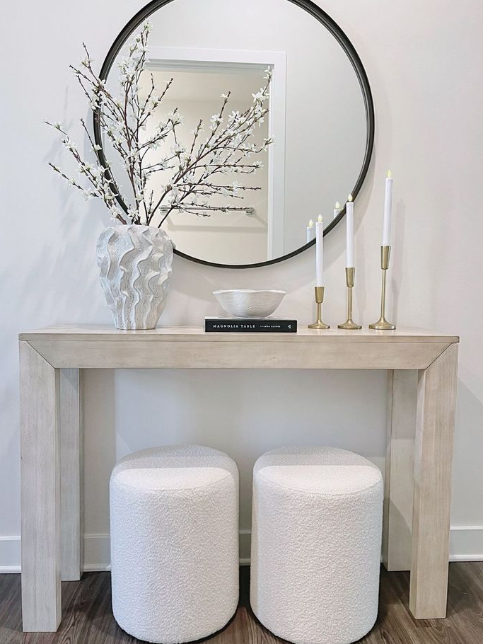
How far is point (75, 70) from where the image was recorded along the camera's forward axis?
1.58 metres

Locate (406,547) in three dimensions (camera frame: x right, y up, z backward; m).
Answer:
(0.57, -0.78, -1.79)

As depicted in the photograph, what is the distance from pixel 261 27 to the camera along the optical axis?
171cm

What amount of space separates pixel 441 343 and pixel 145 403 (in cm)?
97

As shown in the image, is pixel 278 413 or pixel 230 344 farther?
pixel 278 413

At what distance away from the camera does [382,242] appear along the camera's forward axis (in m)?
1.68

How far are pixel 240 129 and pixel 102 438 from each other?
3.69 feet

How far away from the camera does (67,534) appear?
65.4 inches

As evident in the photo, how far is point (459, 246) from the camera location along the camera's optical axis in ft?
5.91

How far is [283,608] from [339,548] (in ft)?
0.75

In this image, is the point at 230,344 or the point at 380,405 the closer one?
the point at 230,344

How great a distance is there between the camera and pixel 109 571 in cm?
177

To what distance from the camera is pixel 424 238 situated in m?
1.79

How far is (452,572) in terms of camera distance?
5.78 feet

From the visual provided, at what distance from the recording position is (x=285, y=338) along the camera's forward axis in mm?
1392

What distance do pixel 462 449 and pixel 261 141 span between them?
128cm

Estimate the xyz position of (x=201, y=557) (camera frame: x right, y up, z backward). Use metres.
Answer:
(-0.10, -0.61, -1.34)

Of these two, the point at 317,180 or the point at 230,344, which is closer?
the point at 230,344

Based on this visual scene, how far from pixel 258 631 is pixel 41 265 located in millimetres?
1290

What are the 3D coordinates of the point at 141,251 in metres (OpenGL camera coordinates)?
(-0.28, 0.19, -1.43)

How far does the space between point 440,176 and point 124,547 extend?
5.01ft
